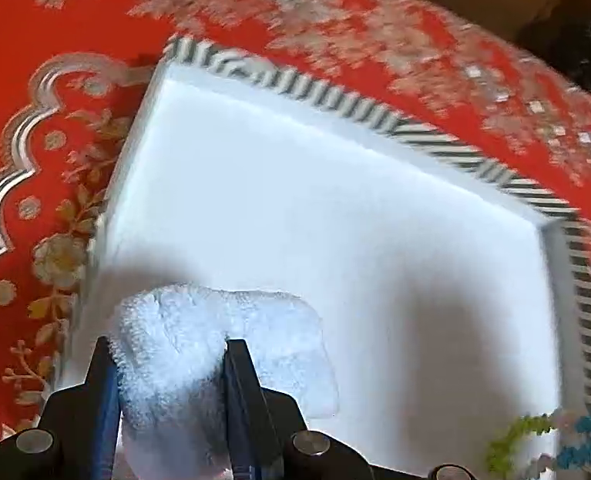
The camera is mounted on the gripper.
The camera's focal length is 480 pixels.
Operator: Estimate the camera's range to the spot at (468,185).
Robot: 326 mm
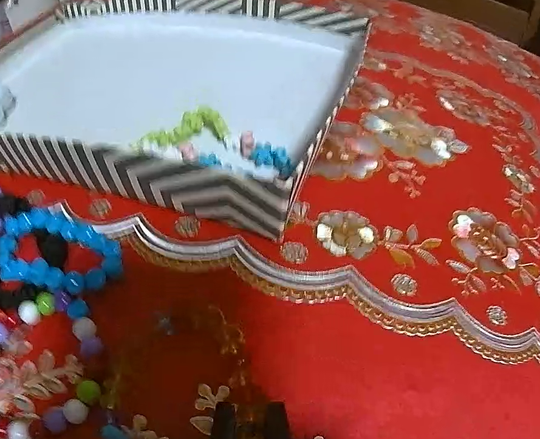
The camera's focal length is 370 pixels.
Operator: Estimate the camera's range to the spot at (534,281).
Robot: 169 mm
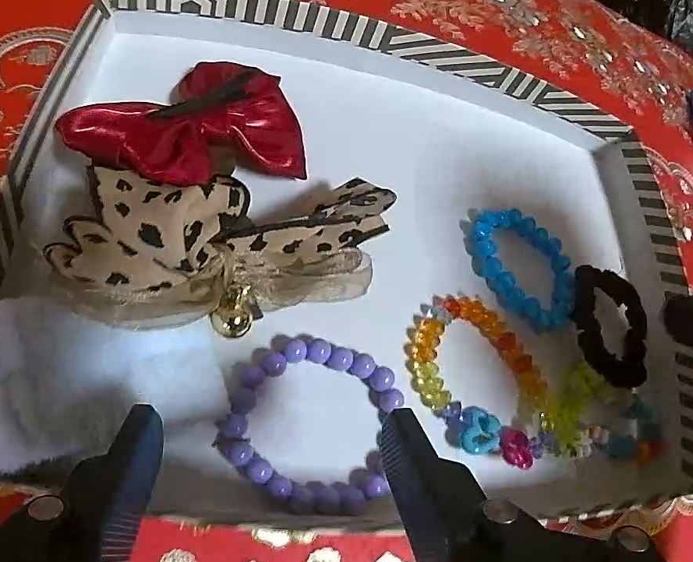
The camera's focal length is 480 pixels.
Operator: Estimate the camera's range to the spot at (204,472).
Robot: 148 mm
